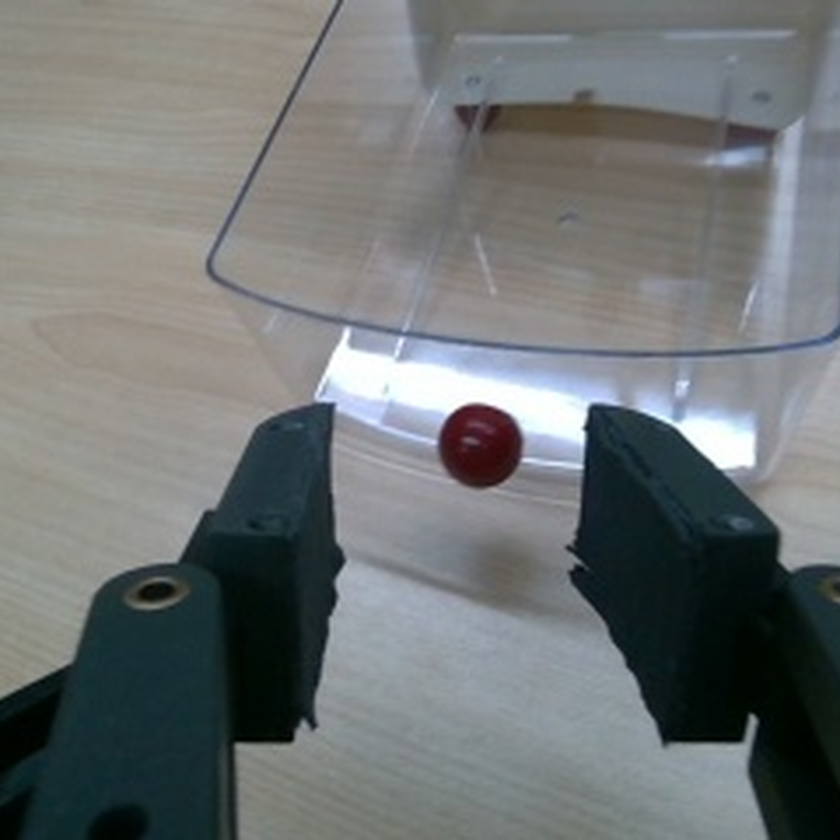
Check whether the width of the red knob is under 4cm.
Yes

In this picture, how far from the camera is the red knob? In centimetres, please.
15.1

